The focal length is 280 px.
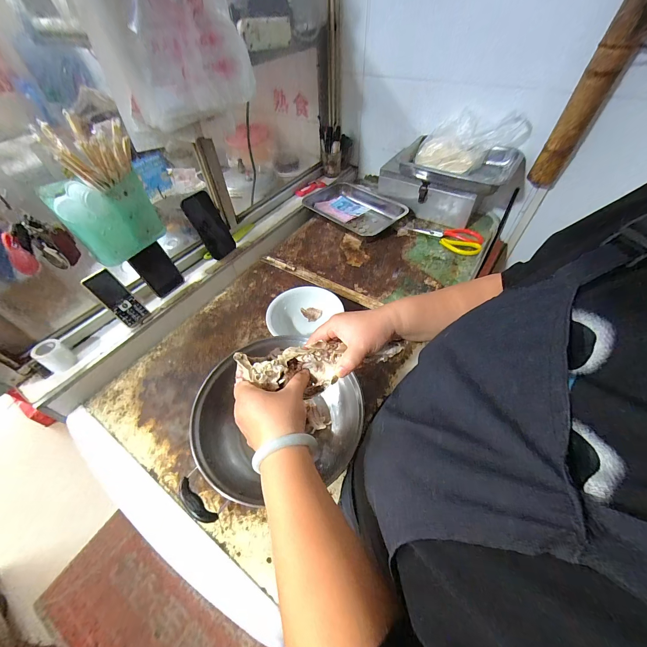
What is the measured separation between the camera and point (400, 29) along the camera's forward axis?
2.055ft

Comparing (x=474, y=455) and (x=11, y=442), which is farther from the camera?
(x=11, y=442)

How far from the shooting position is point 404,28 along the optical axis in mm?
631

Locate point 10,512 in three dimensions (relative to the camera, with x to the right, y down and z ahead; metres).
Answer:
(-1.249, 0.755, 1.119)

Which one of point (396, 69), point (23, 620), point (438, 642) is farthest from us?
point (23, 620)

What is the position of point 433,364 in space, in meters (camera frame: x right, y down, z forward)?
(0.114, 0.042, 0.291)

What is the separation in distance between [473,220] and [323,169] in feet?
1.87

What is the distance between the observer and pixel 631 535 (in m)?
0.11

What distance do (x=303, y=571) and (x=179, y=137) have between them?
0.70 metres

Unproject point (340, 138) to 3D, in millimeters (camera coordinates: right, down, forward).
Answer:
(69, -727, 1105)

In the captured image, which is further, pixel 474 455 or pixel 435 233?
pixel 435 233

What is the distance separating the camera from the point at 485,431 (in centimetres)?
19.0

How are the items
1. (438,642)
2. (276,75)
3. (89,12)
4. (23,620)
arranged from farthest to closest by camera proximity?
(23,620) > (276,75) > (89,12) > (438,642)

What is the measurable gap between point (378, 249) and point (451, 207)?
0.873ft

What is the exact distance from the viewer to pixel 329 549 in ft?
0.76

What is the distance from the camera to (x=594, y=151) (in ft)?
2.40

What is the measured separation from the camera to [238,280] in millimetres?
764

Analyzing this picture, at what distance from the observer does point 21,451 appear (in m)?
1.15

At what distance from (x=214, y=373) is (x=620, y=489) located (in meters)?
0.48

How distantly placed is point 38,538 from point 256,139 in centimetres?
182.5

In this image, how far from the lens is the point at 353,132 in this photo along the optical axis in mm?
1088

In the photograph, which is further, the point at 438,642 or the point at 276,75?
the point at 276,75

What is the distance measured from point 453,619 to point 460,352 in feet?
0.59
